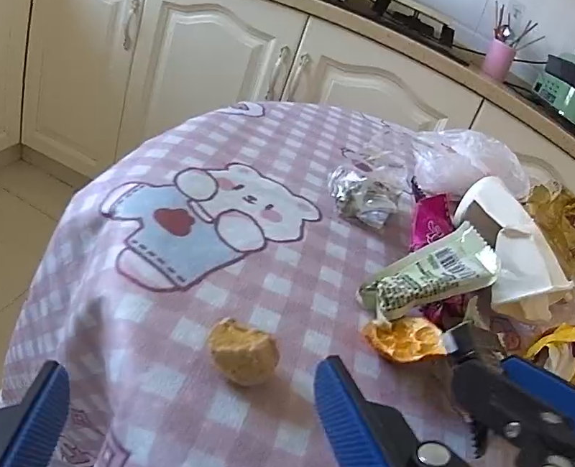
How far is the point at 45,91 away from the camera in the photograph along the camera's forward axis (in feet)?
3.88

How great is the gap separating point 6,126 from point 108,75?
1.444ft

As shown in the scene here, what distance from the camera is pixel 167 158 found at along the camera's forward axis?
26.3 centimetres

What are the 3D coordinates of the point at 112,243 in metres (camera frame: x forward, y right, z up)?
(0.192, -0.080, -0.004)

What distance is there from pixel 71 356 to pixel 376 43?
0.87 meters

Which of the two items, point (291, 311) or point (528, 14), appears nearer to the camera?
point (291, 311)

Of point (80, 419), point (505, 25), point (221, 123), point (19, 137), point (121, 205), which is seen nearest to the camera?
point (121, 205)

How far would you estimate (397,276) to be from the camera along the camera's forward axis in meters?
0.22

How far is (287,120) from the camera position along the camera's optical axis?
39.2cm

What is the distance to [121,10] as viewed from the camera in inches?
39.08

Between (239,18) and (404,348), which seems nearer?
(404,348)

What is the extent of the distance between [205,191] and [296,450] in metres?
0.15

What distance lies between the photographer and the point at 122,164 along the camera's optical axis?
0.845 ft

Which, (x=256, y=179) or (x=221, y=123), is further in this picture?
(x=221, y=123)

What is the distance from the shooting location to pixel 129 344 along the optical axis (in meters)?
0.15

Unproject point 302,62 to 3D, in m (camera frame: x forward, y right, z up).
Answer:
(0.942, 0.045, 0.379)

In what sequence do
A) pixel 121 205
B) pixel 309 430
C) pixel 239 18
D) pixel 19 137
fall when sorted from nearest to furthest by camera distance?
pixel 309 430 < pixel 121 205 < pixel 239 18 < pixel 19 137

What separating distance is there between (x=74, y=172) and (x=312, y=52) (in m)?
0.86

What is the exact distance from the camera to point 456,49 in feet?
4.14

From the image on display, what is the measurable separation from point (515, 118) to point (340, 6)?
0.45 metres

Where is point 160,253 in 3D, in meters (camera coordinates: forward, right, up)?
(0.191, -0.056, -0.009)

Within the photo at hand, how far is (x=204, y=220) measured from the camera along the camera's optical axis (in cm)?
22.3

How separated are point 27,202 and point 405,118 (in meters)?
1.11
